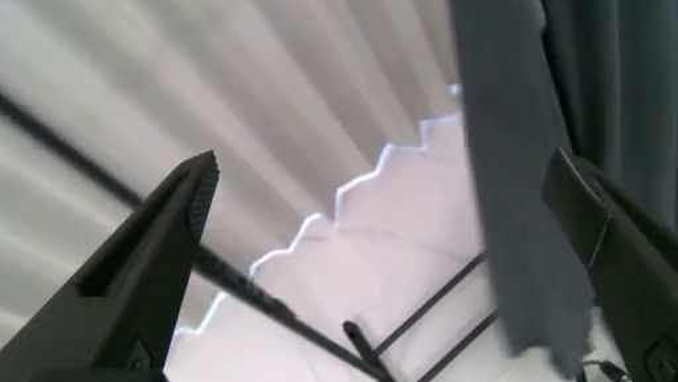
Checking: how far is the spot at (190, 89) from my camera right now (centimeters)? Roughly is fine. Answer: That's 110 cm.
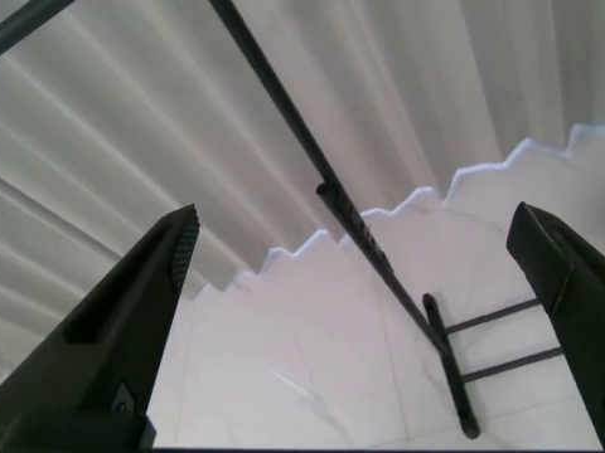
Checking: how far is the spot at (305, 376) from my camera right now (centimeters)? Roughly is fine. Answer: That's 126 cm.
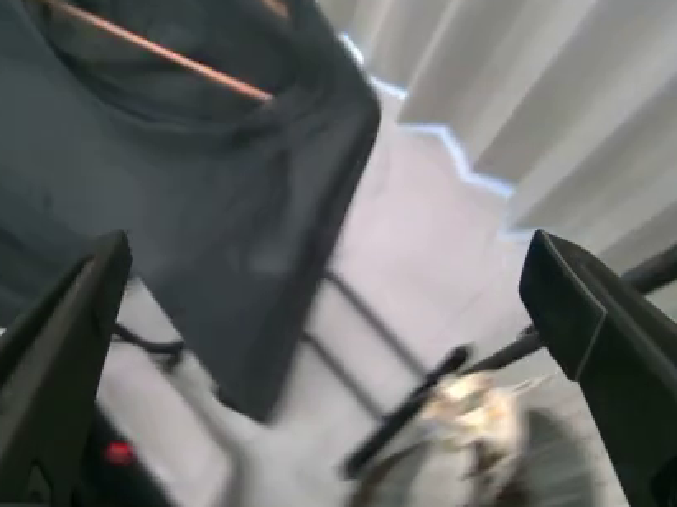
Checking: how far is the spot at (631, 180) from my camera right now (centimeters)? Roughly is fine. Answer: That's 117 cm.
